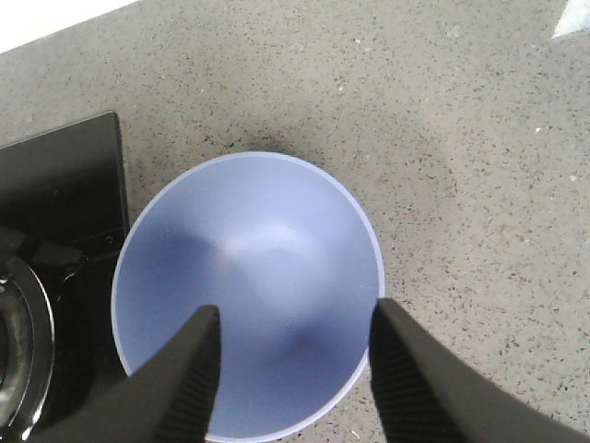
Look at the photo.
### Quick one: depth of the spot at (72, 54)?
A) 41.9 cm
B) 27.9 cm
A

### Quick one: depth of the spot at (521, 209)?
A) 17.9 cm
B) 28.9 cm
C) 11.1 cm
B

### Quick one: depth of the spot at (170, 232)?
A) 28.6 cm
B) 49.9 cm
A

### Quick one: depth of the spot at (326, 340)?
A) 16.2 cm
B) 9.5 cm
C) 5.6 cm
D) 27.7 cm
D

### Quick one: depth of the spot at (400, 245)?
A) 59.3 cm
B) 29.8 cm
B

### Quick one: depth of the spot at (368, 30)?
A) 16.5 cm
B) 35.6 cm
B

